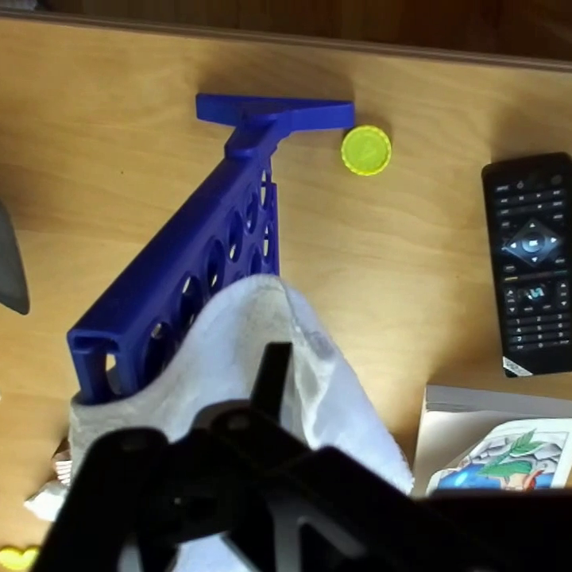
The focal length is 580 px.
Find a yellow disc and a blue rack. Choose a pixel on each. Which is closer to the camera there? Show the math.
Yellow disc: pixel (366, 148), depth ~ 37.6 cm
Blue rack: pixel (214, 247), depth ~ 24.5 cm
Comparison: 24.5 < 37.6
Closer to the camera: blue rack
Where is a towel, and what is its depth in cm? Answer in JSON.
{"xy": [257, 314], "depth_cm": 19.9}
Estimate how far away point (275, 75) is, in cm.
36.1
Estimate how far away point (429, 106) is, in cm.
36.2
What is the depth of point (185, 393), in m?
0.181
